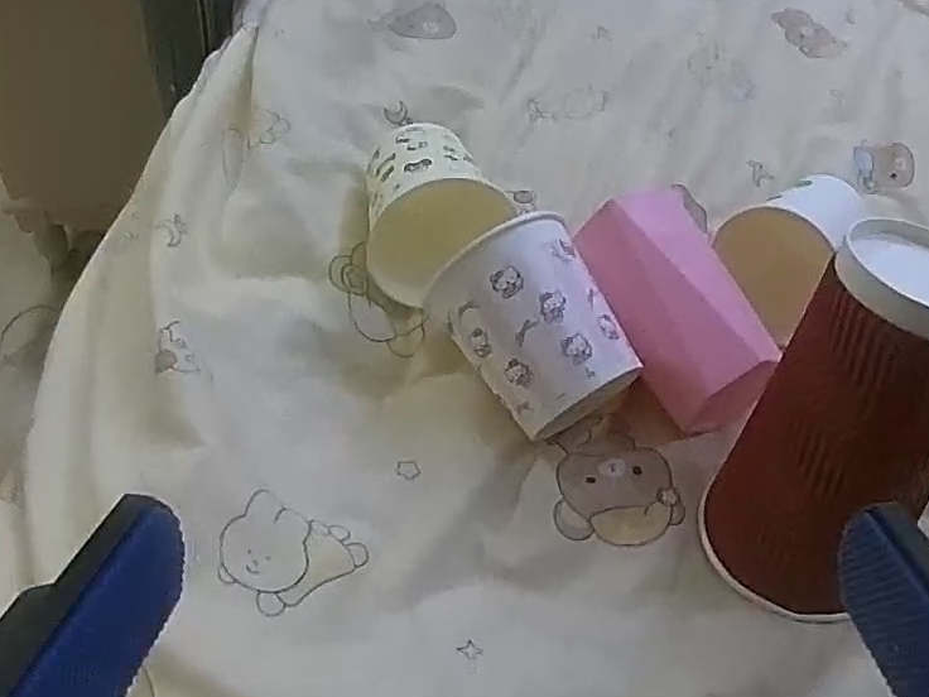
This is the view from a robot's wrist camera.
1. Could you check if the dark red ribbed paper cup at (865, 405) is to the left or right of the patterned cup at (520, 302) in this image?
Right.
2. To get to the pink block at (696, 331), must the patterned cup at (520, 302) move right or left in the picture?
Right.
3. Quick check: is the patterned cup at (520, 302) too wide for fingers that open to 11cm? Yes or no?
No.
